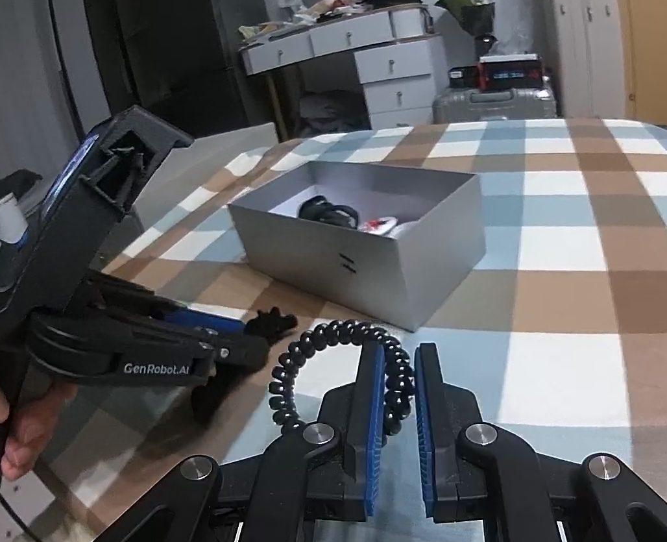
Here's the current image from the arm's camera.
<question>what is distance of pixel <559, 140> to the camera
Use inches.</question>
<answer>17.6</answer>
<question>Depth check: which is nearer the camera, pixel <510, 492> or pixel <174, 10>?</question>
<answer>pixel <510, 492></answer>
<question>Between pixel <334, 532> and pixel <390, 26>, how much farther out is the latter (inches)?</question>
<answer>52.4</answer>
<question>At what distance from the camera does pixel <172, 58> appear (inches)?</question>
<answer>78.3</answer>
<question>I want to know how far pixel <555, 202> is from the camera. Use inches.</question>
<answer>12.6</answer>
<question>Please give distance of pixel <555, 202> from pixel <334, 532>. Use inches.</question>
<answer>12.6</answer>
